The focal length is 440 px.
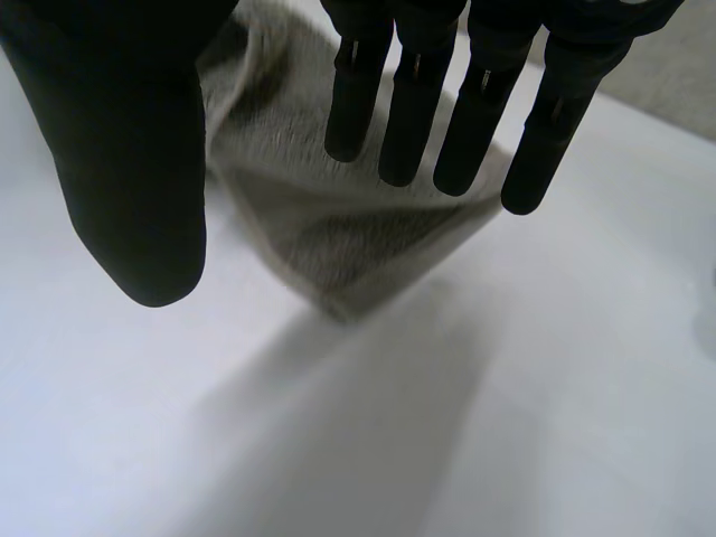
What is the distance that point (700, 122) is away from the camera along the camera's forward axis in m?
0.54

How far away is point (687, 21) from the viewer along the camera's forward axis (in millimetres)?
507

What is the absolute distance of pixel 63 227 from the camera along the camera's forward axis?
250 mm

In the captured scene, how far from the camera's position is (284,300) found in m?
0.24

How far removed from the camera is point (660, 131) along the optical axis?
0.55 meters

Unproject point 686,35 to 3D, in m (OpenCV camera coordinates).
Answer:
(0.390, -0.269, 0.513)

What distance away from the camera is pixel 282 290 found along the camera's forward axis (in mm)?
240

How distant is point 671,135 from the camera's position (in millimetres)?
543

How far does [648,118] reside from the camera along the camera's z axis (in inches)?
22.27

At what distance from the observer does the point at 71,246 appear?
0.24 meters
